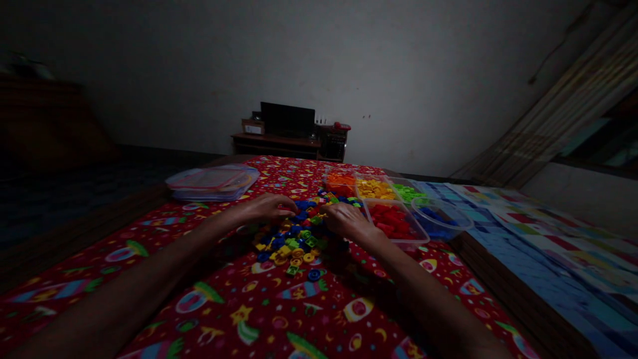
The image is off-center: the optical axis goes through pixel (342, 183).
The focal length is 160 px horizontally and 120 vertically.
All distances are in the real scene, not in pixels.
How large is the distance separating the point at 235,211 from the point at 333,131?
5.072 feet

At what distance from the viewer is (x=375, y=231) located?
0.253 m

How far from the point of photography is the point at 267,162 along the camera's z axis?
728mm

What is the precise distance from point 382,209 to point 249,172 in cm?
46.0

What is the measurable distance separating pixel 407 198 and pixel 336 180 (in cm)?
24.9

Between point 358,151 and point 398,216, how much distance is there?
5.593 ft

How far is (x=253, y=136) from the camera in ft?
4.541

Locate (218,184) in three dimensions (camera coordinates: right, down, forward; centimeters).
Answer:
(-34.2, 0.2, 43.2)

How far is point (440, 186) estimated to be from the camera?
4.870 ft

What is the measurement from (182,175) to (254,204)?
38.3 cm

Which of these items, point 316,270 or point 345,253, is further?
point 345,253

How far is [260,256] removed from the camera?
288mm

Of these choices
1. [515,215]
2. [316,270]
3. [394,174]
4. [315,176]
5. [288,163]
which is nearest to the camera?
[316,270]

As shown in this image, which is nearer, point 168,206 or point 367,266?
point 367,266

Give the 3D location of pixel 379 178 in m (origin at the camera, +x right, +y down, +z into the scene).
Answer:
(0.174, -0.038, 0.754)

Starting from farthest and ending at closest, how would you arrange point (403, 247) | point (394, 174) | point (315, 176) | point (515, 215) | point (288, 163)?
point (515, 215) → point (394, 174) → point (288, 163) → point (315, 176) → point (403, 247)

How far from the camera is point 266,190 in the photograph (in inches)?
19.80

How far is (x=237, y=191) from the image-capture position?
17.51 inches

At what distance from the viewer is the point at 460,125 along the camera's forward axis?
191.6 centimetres

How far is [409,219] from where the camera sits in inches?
17.51

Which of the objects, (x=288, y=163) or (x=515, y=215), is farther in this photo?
(x=515, y=215)

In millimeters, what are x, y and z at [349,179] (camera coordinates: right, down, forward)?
(22, -21, 535)

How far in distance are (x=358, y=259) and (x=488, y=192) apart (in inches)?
72.27
